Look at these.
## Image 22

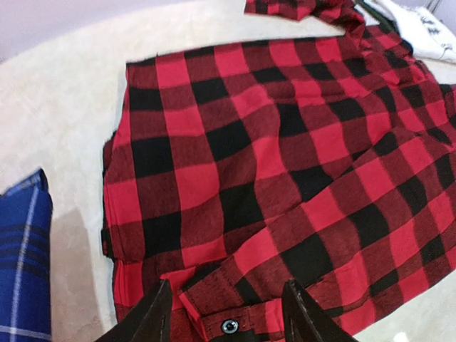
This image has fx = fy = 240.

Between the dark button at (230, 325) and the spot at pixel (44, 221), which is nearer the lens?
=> spot at pixel (44, 221)
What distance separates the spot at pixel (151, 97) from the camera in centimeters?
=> 26.6
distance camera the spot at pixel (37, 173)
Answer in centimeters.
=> 15.1
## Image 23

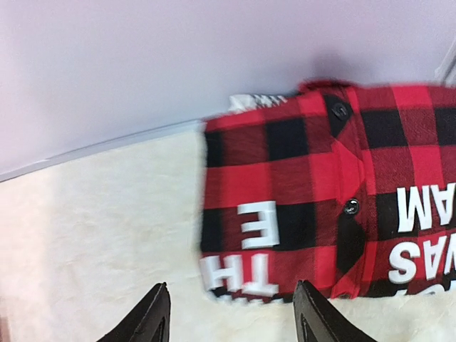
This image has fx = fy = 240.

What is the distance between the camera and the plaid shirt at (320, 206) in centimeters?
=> 17.9
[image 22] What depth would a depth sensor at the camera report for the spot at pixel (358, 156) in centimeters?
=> 24.6
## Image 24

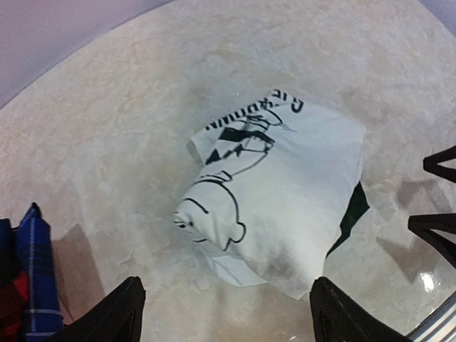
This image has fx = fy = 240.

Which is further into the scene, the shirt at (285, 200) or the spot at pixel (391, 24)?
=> spot at pixel (391, 24)
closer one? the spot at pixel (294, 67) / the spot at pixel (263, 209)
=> spot at pixel (263, 209)
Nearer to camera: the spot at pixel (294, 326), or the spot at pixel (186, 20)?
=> spot at pixel (294, 326)
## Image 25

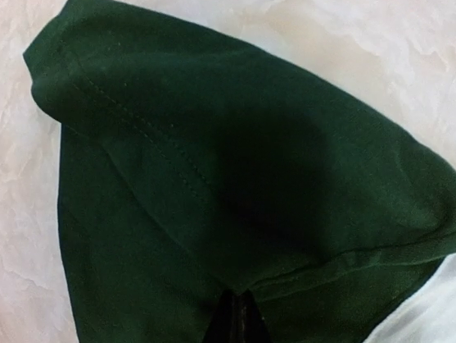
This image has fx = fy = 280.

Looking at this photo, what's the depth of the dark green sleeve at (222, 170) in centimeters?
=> 10.7
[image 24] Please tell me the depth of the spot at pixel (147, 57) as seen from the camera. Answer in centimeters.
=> 37.5
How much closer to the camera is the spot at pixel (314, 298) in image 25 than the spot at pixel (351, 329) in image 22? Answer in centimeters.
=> 6.2
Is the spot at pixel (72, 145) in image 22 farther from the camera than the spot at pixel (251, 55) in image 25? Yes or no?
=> yes
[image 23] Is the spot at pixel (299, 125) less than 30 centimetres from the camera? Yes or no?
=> yes
